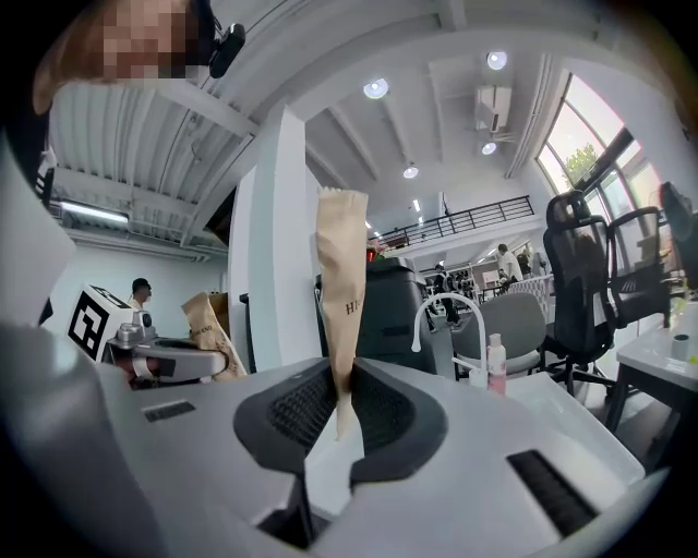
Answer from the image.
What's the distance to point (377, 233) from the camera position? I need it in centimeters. 719.7 centimeters
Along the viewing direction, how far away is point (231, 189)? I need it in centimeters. 168.1 centimeters
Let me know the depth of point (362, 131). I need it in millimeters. 3922 millimeters
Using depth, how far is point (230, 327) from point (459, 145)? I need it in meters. 7.235 meters
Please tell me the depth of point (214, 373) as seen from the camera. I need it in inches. 5.2 inches
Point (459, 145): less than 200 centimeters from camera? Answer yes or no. no
